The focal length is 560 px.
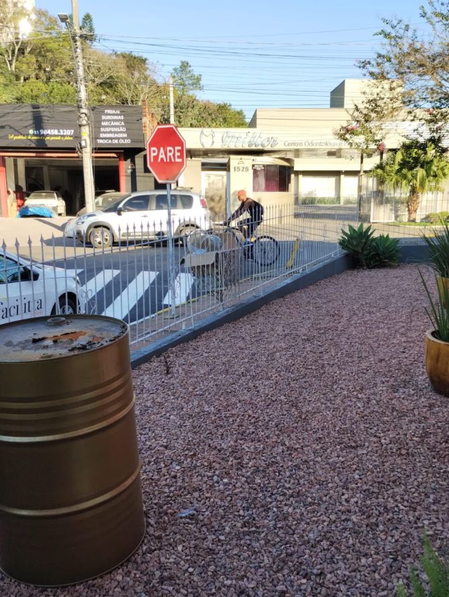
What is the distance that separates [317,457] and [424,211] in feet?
56.8

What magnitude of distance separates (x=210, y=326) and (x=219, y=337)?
1.10 feet

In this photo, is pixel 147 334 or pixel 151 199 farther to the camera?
pixel 151 199

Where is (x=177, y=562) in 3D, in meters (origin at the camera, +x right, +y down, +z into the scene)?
(-0.22, 1.24, 2.60)

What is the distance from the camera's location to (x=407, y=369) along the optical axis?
500cm

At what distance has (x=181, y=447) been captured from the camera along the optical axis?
3737 millimetres

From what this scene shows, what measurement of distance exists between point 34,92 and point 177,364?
4414cm

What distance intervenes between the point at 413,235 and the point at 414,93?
478 centimetres

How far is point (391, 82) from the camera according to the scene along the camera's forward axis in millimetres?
11279

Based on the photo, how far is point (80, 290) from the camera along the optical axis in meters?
6.25

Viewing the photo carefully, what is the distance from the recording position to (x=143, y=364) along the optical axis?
5.55 m

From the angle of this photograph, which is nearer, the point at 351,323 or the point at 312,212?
the point at 351,323

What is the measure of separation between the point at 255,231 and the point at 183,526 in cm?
620

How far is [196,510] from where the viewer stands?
3004mm

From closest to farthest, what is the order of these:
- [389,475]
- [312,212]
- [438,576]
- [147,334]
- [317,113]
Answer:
[438,576] < [389,475] < [147,334] < [312,212] < [317,113]

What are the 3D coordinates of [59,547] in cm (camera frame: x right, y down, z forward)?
(-71, 107, 238)

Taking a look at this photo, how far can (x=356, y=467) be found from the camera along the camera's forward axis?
3.34 meters

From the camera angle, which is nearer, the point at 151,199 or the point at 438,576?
the point at 438,576

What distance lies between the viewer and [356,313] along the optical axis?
733 cm

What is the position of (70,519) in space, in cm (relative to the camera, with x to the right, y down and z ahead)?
(-65, 94, 235)

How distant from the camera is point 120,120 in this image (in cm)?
2685

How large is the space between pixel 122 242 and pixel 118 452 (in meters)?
14.1

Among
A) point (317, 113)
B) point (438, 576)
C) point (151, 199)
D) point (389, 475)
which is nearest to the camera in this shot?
point (438, 576)
